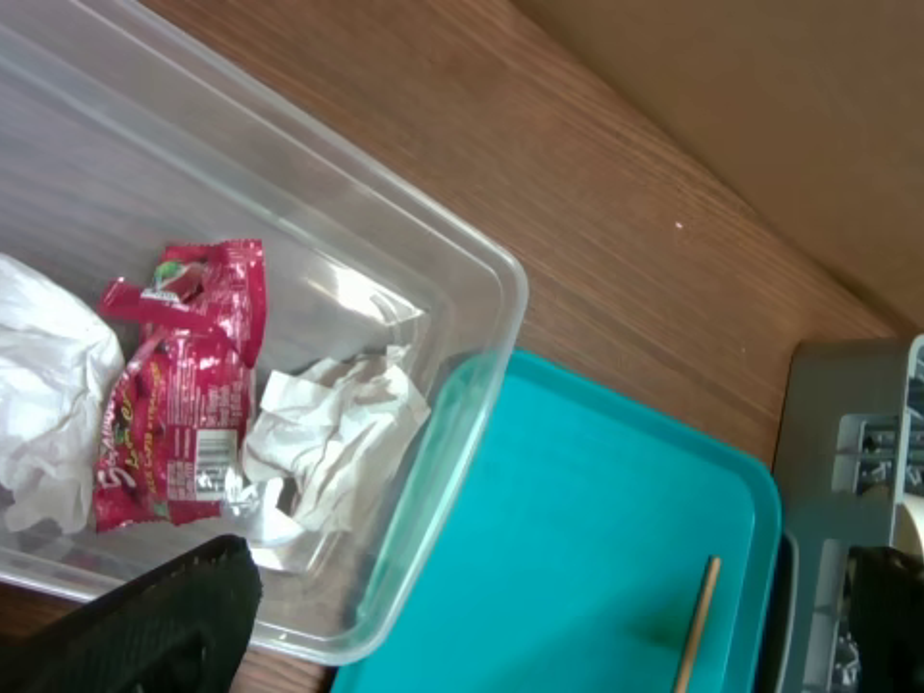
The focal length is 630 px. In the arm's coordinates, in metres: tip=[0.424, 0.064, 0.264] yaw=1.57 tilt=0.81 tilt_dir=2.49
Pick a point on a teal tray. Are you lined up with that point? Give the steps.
Teal tray: at (607, 497)
Going straight down, the gripper lands at: (280, 482)
Offset right in the picture ≈ 0.212 m
Offset up in the picture ≈ -0.017 m
Picture right, in the arm's axes = (cos(yaw), sin(yaw)) = (cos(1.57), sin(1.57)) = (0.001, 1.000)
Picture up, in the arm's axes = (-sin(yaw), cos(yaw)) = (-1.000, 0.001)
Move = offset right × picture right + offset up × picture up = 0.212 × (0.001, 1.000) + (-0.017) × (-1.000, 0.001) = (0.017, 0.212) m
New position = tip + move = (0.424, 0.064) + (0.017, 0.212) = (0.441, 0.276) m
Length of the move = √(0.017² + 0.212²) = 0.213 m
Lined up (within 0.02 m)? 0.213 ≥ 0.02, so no
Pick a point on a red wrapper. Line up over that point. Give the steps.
Red wrapper: at (179, 410)
Going straight down, the gripper lands at: (280, 482)
Offset right in the picture ≈ -0.044 m
Offset up in the picture ≈ 0.033 m
Picture right, in the arm's axes = (cos(yaw), sin(yaw)) = (cos(1.57), sin(1.57)) = (0.001, 1.000)
Picture up, in the arm's axes = (-sin(yaw), cos(yaw)) = (-1.000, 0.001)
Move = offset right × picture right + offset up × picture up = -0.044 × (0.001, 1.000) + 0.033 × (-1.000, 0.001) = (-0.033, -0.044) m
New position = tip + move = (0.424, 0.064) + (-0.033, -0.044) = (0.391, 0.020) m
Length of the move = √((-0.033)² + (-0.044)²) = 0.055 m
Lined up already (within 0.02 m)? 0.055 ≥ 0.02, so no
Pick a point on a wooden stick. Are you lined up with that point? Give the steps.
Wooden stick: at (715, 561)
Going straight down, the gripper lands at: (280, 482)
Offset right in the picture ≈ 0.309 m
Offset up in the picture ≈ -0.067 m
Picture right, in the arm's axes = (cos(yaw), sin(yaw)) = (cos(1.57), sin(1.57)) = (0.001, 1.000)
Picture up, in the arm's axes = (-sin(yaw), cos(yaw)) = (-1.000, 0.001)
Move = offset right × picture right + offset up × picture up = 0.309 × (0.001, 1.000) + (-0.067) × (-1.000, 0.001) = (0.067, 0.309) m
New position = tip + move = (0.424, 0.064) + (0.067, 0.309) = (0.491, 0.373) m
Length of the move = √(0.067² + 0.309²) = 0.316 m
Lined up (within 0.02 m)? 0.316 ≥ 0.02, so no
